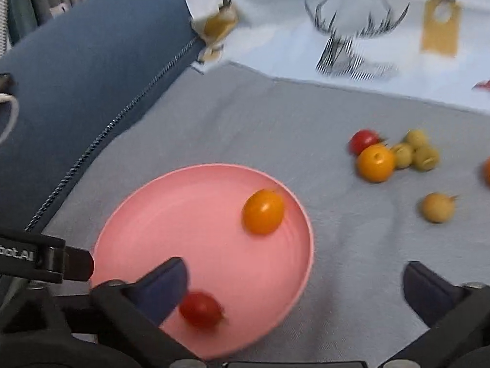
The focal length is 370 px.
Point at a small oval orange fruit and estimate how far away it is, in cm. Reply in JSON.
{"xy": [262, 211], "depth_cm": 31.1}
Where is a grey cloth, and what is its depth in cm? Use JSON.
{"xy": [287, 130], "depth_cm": 43.2}
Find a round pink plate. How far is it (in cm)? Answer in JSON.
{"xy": [187, 213], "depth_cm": 34.4}
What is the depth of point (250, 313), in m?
0.27
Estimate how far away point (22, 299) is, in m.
0.07
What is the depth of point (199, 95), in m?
0.48
